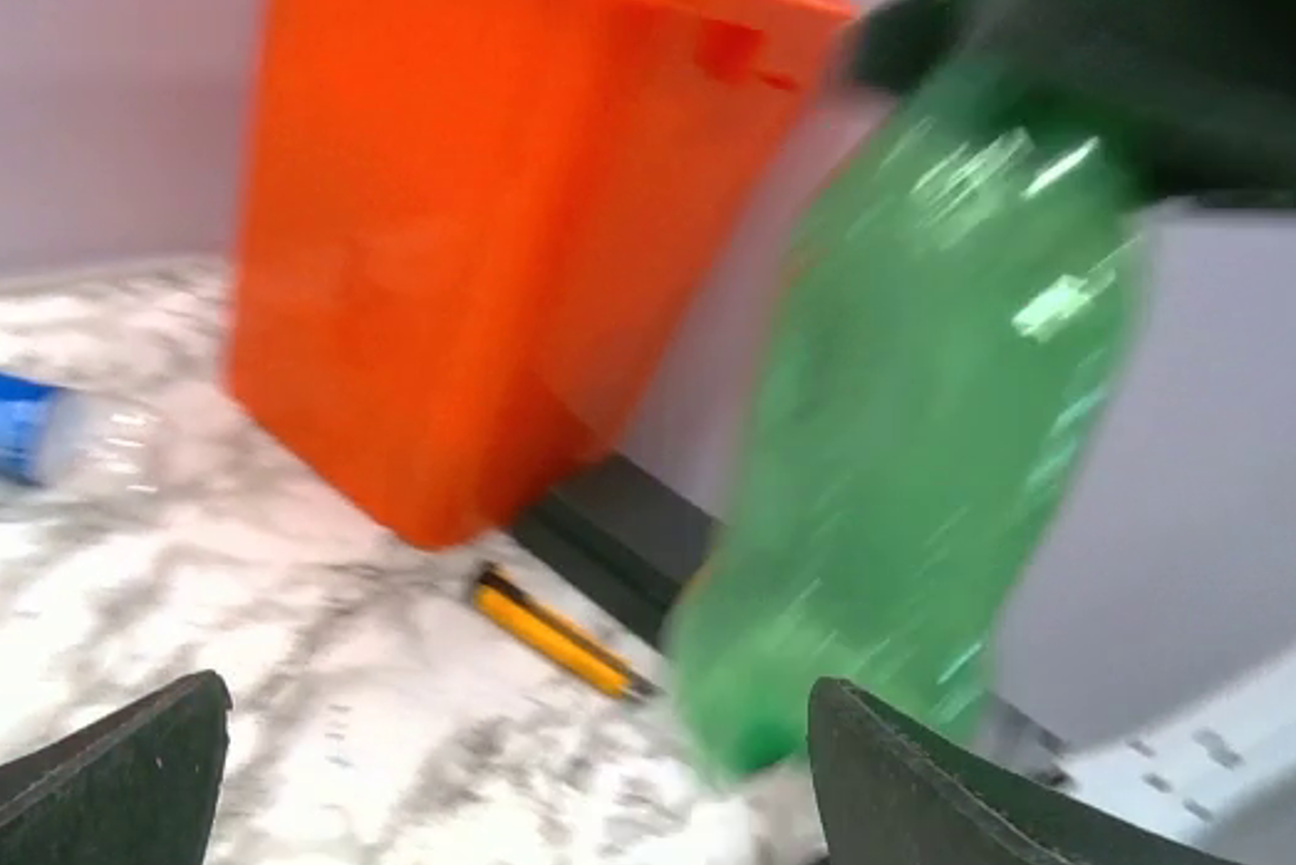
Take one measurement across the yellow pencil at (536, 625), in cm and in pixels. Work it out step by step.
True span ≈ 13.3 cm
Edge pixels: (473, 579), (639, 701)
Apparent span = √((639 - 473)² + (701 - 579)²) = 206 px
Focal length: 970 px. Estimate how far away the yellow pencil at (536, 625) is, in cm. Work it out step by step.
Depth = focal length × true span / apparent span = 970 × 13.3 / 206 = 62.6 cm
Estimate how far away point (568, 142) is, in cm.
48.5
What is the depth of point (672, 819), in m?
0.564
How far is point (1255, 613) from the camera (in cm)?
64.4
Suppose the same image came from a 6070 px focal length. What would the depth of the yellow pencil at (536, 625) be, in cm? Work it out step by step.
Depth = focal length × true span / apparent span = 6070 × 13.3 / 206 = 391.9 cm
